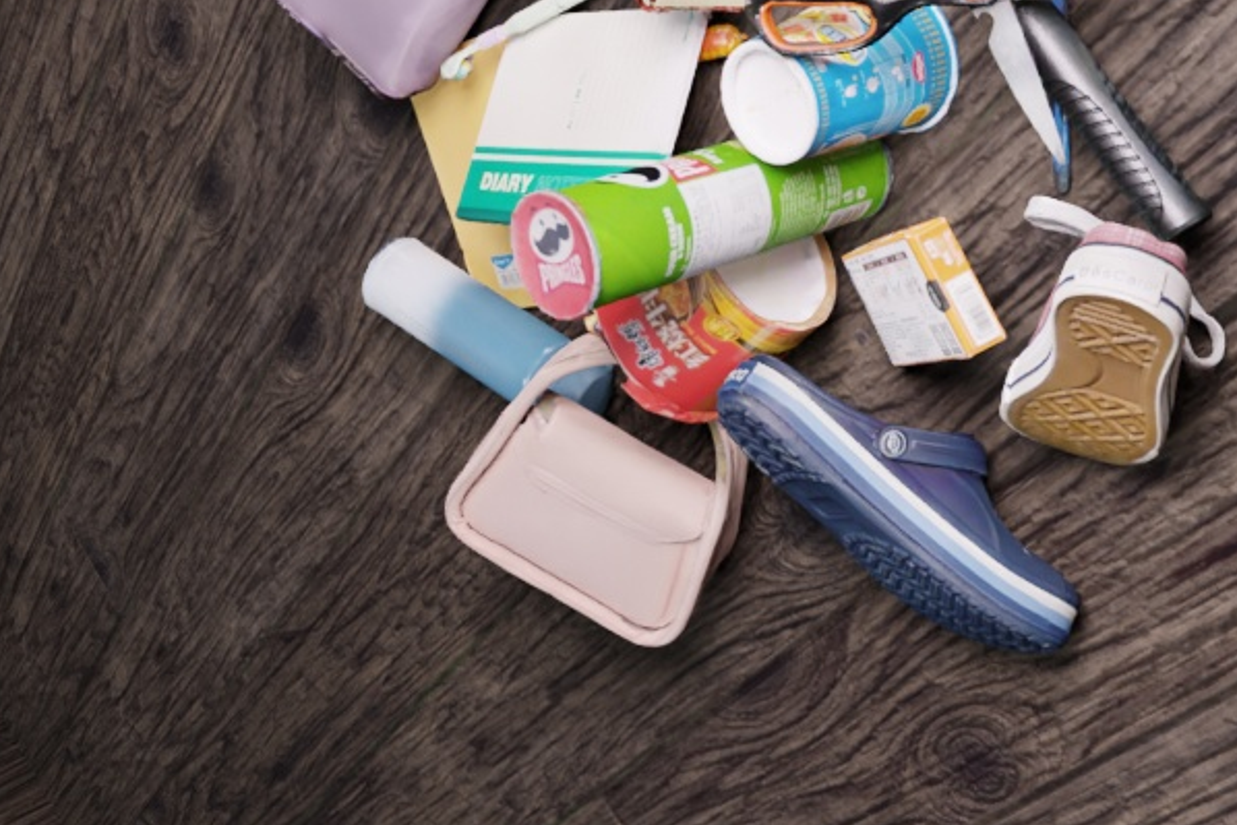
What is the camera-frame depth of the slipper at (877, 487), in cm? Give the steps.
Edges: (751, 357), (1058, 649)
True size across the view ≈ 25.4 cm
Apparent size = √((1058 - 751)² + (649 - 357)²) = 424 px
Focal length ≈ 1900 px
Depth = focal length · true size / apparent size = 1900 · 25.4 / 424 = 113.8 cm
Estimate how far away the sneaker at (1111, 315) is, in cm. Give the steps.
Edges: (1111, 221), (1111, 464)
True size across the view ≈ 12.6 cm
Apparent size = 464 - 221 = 243 px
Depth = focal length · true size / apparent size = 1900 · 12.6 / 243 = 98.5 cm
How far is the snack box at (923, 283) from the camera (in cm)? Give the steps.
Edges: (900, 230), (962, 360)
True size across the view ≈ 8.3 cm
Apparent size = √((962 - 900)² + (360 - 230)²) = 144 px
Depth = focal length · true size / apparent size = 1900 · 8.3 / 144 = 109.5 cm
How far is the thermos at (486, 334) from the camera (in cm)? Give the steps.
Edges: (369, 260), (604, 411)
True size across the view ≈ 20.9 cm
Apparent size = √((604 - 369)² + (411 - 260)²) = 279 px
Depth = focal length · true size / apparent size = 1900 · 20.9 / 279 = 142.3 cm
